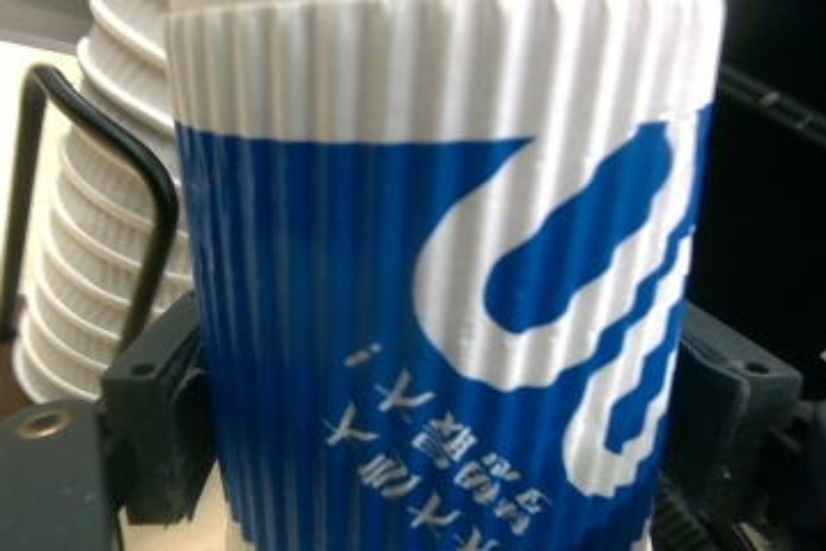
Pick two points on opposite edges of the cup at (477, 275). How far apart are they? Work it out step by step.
Actual size: about 5.8 cm
Endpoints: (196, 275), (687, 275)
Size in the image = 687 - 196 = 491 px
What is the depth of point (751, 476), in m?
0.070
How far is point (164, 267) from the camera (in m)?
0.138
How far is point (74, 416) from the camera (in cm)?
6.4
